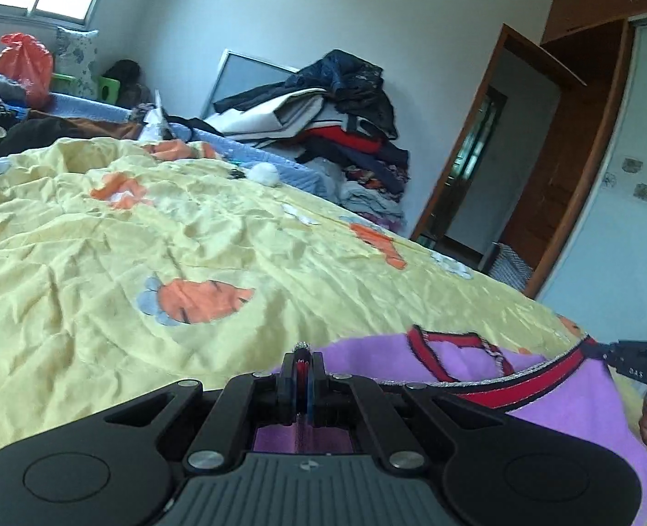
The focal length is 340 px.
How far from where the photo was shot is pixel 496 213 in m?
3.789

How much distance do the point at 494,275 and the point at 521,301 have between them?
4.736 feet

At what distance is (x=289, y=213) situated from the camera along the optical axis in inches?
20.42

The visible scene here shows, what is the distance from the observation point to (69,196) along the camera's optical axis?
271mm

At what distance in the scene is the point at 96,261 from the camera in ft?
0.725

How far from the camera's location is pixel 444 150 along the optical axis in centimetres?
228.2

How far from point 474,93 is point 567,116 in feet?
2.991

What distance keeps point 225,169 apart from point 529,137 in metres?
2.960

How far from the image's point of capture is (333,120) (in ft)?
5.841

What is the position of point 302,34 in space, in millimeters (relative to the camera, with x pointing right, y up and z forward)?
(-128, 1624, 2026)

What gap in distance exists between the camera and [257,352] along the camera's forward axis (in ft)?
0.727

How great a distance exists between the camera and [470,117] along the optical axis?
2.174 m

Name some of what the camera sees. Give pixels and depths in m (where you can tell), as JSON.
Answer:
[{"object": "purple knitted garment", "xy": [565, 400]}, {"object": "yellow quilt", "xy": [83, 258], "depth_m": 0.215}, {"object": "open wooden door", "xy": [555, 157], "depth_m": 2.150}]

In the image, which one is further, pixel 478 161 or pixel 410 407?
pixel 478 161

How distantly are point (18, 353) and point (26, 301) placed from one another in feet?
0.142

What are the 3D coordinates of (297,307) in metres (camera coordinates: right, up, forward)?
(-0.023, -0.038, 0.295)

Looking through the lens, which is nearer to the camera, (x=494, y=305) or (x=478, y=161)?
(x=494, y=305)

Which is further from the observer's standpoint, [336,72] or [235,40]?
[235,40]
